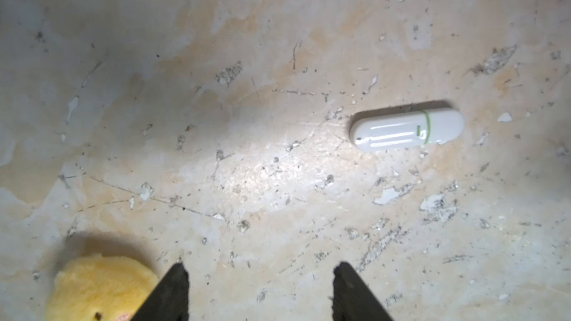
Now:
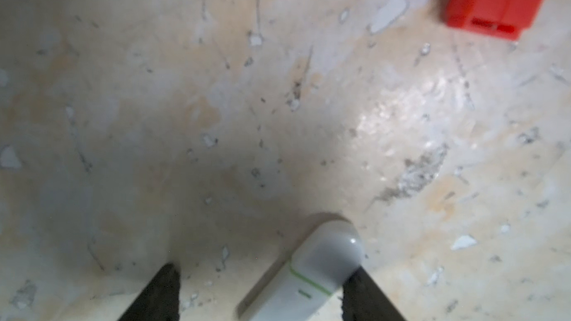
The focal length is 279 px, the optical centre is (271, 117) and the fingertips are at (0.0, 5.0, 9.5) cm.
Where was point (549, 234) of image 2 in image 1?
[548, 127]
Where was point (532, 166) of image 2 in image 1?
[552, 76]
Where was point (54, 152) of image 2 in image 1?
out of view
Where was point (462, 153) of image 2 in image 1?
[522, 54]
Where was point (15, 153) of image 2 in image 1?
out of view
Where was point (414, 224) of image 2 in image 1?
[484, 95]
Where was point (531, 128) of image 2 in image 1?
[557, 50]
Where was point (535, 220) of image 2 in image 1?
[544, 114]
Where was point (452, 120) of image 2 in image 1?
[524, 31]
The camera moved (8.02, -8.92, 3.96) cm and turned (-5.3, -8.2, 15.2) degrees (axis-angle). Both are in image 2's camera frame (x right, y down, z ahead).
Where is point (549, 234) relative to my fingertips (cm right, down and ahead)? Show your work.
In image 1: (548, 127)
Lens distortion: small
With the camera's turn undone = (548, 127) rotated by (5.3, 8.2, -15.2) degrees = (633, 8)
Parallax in y = 8 − 234 = -226 px
Pixels from centre = 8 − 117 = -109 px
Depth = (focal length × move down − pixels from centre × move ahead) ÷ parallax = (279 × (-8.92) − (-109) × 3.96) ÷ (-226) = (-2488.68 − (-431.64)) ÷ (-226) = -2057.04 ÷ (-226) = 9.1 cm
Right of the camera ≈ 9.2 cm
Down from the camera ≈ 3.6 cm
From the fingertips = (right, down, depth) − fingertips = (9.2, 3.6, 9.1) − (0.0, 5.0, 9.5) = (9.2, -1.4, -0.4) cm
Between the fingers? no
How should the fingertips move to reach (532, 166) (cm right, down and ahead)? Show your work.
In image 1: (552, 76)
Lens distortion: small
With the camera's turn undone = (552, 76) rotated by (5.3, 8.2, -15.2) degrees = (628, -55)
Parallax in y = -55 − 166 = -221 px
Pixels from centre = -55 − 117 = -172 px
Depth = (focal length × move down − pixels from centre × move ahead) ÷ parallax = (279 × (-8.92) − (-172) × 3.96) ÷ (-221) = (-2488.68 − (-681.12)) ÷ (-221) = -1807.56 ÷ (-221) = 8.2 cm
Right of the camera = (x − centre x) × depth ÷ focal length = (532 − 271) × 8.2 ÷ 279 = 7.7 cm
Down from the camera = (y − centre y) × depth ÷ focal length = (166 − 117) × 8.2 ÷ 279 = 1.4 cm
From the fingertips = (right, down, depth) − fingertips = (7.7, 1.4, 8.2) − (0.0, 5.0, 9.5) = (7.7, -3.6, -1.3) cm
Between the fingers? no
